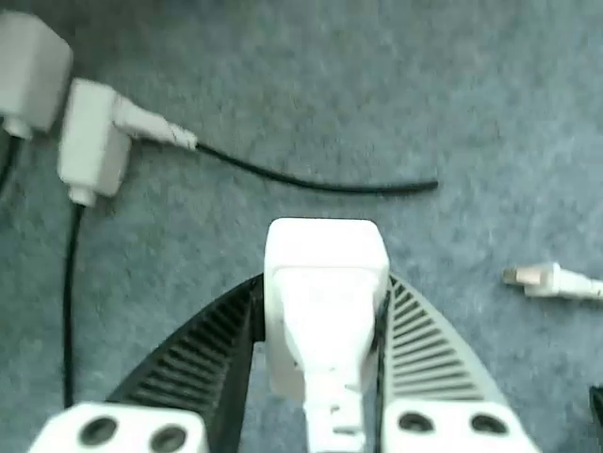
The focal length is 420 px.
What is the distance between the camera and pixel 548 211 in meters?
0.22

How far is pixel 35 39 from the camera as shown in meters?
0.21

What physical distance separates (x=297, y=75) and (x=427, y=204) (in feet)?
0.32

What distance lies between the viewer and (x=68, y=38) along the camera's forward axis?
24.2cm

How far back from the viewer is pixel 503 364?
0.21 meters

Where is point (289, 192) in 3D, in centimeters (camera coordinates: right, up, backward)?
(-0.6, 1.8, -22.7)

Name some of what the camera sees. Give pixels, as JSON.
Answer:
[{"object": "black cord", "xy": [311, 186]}, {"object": "white outlet socket", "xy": [324, 256]}]

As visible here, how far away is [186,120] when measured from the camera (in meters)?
0.23

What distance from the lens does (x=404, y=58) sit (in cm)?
23.1

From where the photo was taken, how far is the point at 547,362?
212 mm

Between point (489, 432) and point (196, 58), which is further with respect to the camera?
point (196, 58)

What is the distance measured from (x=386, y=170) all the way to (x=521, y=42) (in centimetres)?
10.0

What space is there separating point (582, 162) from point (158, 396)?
9.18 inches

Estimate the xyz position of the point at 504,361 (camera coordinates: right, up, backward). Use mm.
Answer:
(101, -67, -213)

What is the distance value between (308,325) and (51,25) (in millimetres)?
244

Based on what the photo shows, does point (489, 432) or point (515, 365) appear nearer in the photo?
point (489, 432)

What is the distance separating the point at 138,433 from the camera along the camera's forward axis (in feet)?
0.23
